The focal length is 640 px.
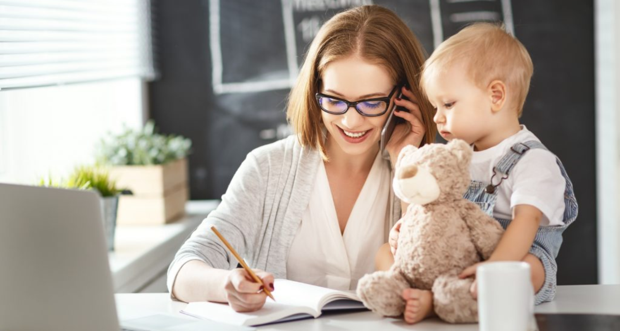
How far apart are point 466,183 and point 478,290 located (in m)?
0.20

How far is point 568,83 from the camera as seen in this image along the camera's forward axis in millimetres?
3197

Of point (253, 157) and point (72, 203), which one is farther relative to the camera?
point (253, 157)

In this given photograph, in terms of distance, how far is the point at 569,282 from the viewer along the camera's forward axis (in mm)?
3270

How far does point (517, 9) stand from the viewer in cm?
319

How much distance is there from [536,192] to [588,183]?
2.36 metres

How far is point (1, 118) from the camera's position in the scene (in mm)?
2383

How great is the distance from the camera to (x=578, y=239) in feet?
10.5

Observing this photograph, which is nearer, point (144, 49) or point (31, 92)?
point (31, 92)

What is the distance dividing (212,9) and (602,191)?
7.18 ft

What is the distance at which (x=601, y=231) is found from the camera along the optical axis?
3.14 metres

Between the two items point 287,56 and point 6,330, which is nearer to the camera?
point 6,330

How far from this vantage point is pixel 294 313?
1.14 m

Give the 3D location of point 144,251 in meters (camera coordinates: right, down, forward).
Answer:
(-0.61, 0.32, 2.35)

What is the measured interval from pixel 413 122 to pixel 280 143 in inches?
14.2

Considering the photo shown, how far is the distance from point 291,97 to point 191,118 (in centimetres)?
187

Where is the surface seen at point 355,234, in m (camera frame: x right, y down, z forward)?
(0.11, 0.17, 1.60)

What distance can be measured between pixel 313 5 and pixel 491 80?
7.51 feet

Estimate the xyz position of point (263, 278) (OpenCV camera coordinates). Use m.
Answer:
(-0.08, 0.21, 1.17)

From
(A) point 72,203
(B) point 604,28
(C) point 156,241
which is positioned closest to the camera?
(A) point 72,203

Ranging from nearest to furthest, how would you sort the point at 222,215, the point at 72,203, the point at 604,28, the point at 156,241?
the point at 72,203 → the point at 222,215 → the point at 156,241 → the point at 604,28

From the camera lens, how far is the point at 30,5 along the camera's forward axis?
2.27 meters

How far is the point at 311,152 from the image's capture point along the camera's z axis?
65.7 inches
